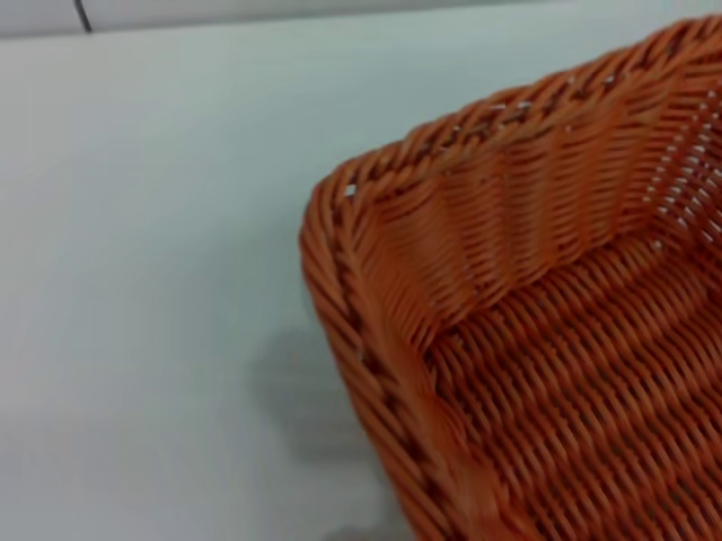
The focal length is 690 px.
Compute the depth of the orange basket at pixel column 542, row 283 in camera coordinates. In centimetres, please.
The orange basket at pixel column 542, row 283 lies at roughly 32.0 centimetres from the camera.
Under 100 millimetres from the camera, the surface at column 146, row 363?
No.
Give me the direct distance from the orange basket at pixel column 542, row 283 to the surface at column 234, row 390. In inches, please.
The distance separating the orange basket at pixel column 542, row 283 and the surface at column 234, row 390 is roughly 5.8 inches.
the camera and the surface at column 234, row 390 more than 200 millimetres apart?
Yes.
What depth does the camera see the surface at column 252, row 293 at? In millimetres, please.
The distance from the camera to the surface at column 252, row 293 is 321 millimetres.
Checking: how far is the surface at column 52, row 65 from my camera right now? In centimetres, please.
The surface at column 52, row 65 appears at a camera distance of 39.6 centimetres.
